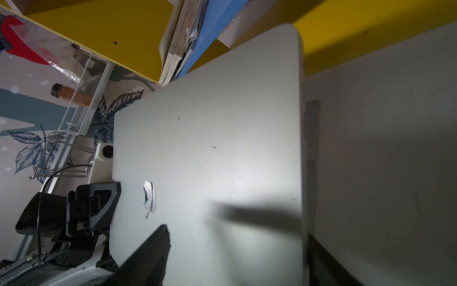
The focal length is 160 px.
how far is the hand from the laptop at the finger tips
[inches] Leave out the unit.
2.2
